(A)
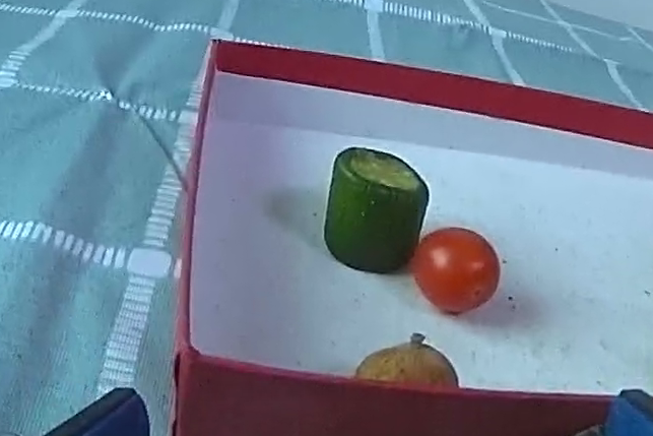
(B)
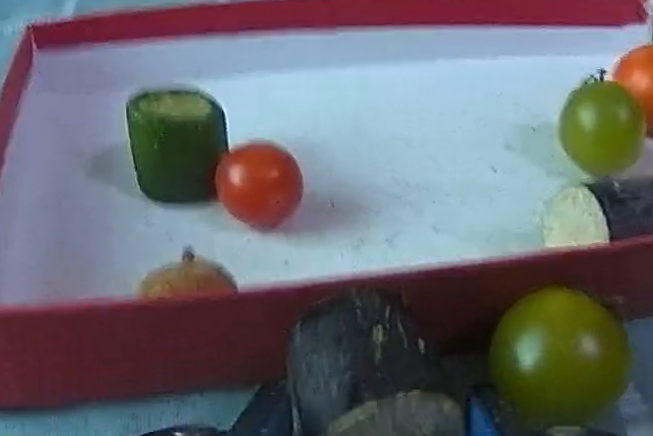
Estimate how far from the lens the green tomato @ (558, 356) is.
16.4cm
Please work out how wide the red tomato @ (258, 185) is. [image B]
2.6cm
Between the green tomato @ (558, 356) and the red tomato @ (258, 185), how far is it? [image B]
10.5cm
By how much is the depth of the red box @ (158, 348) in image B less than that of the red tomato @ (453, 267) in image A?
6.8cm
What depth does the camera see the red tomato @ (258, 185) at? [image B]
22.4cm
